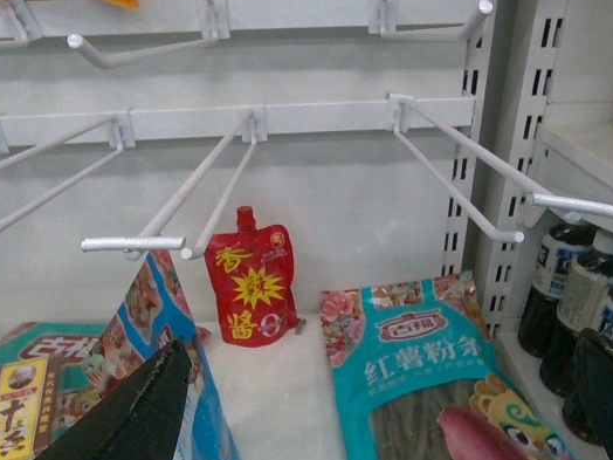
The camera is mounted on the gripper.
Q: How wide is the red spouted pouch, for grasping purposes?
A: 9.2cm
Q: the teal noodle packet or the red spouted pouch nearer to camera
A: the teal noodle packet
